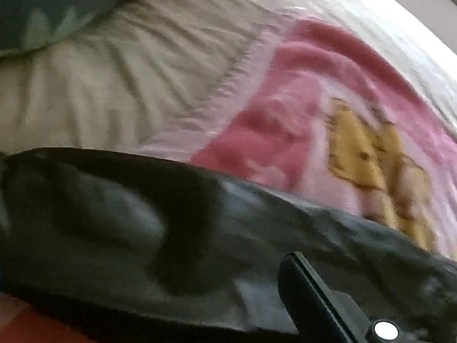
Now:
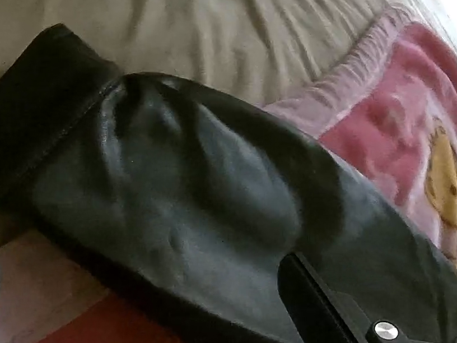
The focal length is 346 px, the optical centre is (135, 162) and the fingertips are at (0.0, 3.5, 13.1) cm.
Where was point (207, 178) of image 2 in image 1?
[79, 218]
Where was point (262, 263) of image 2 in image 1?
[139, 266]
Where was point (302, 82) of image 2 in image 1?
[175, 116]
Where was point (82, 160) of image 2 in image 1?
out of view
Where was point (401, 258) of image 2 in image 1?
[295, 235]
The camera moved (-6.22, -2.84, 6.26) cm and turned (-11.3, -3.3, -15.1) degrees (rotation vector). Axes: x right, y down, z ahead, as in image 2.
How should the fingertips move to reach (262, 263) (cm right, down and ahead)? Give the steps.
Same point in image 1: (139, 266)
Lens distortion: too large to triangulate
Estimated depth ≈ 15.1 cm
Right of the camera ≈ 6.0 cm
Down from the camera ≈ 4.7 cm
From the fingertips = (right, down, depth) − fingertips = (6.0, 4.7, 15.1) − (0.0, 3.5, 13.1) = (6.0, 1.2, 2.0) cm
Between the fingers? no
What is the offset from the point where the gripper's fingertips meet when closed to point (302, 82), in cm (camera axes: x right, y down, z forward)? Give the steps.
Same point in image 1: (175, 116)
Lens distortion: too large to triangulate
Estimated depth ≈ 25.5 cm
Right of the camera ≈ 13.7 cm
Down from the camera ≈ -6.6 cm
From the fingertips = (right, down, depth) − fingertips = (13.7, -6.6, 25.5) − (0.0, 3.5, 13.1) = (13.7, -10.1, 12.4) cm
Between the fingers? no
